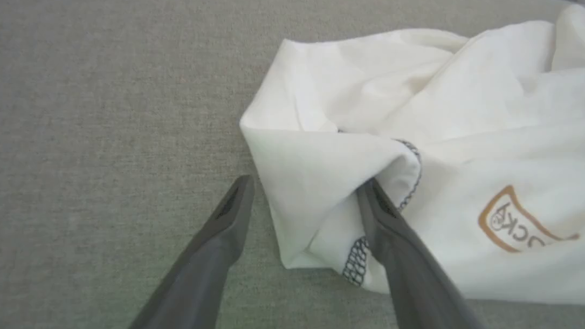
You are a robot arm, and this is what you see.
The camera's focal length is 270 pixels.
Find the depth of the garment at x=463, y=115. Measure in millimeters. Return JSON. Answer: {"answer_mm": 126}
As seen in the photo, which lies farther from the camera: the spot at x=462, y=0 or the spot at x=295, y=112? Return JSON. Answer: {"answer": "spot at x=462, y=0"}
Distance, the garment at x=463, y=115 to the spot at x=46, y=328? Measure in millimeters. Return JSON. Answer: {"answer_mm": 193}
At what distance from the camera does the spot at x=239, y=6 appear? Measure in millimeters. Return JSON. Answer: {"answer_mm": 183}
